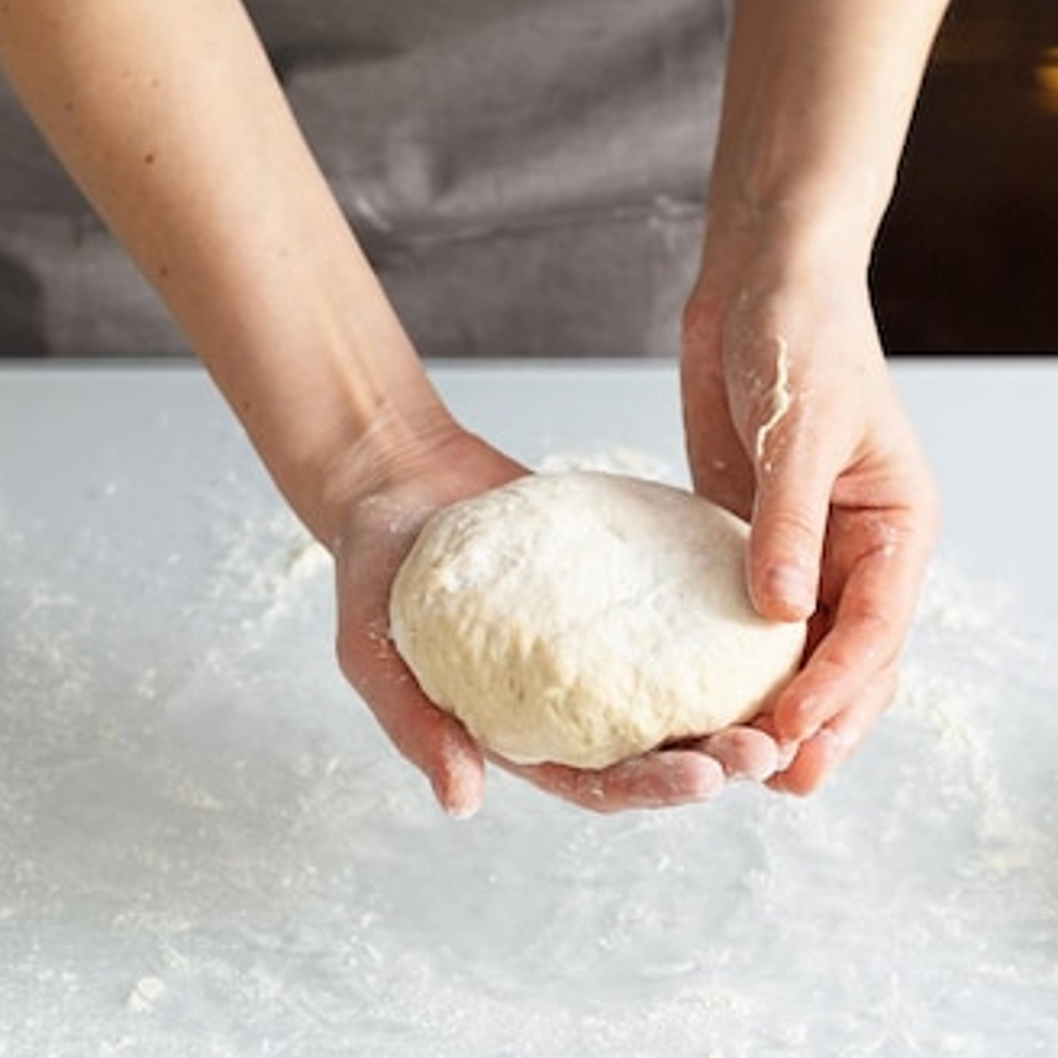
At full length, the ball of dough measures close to thirteen centimetres.
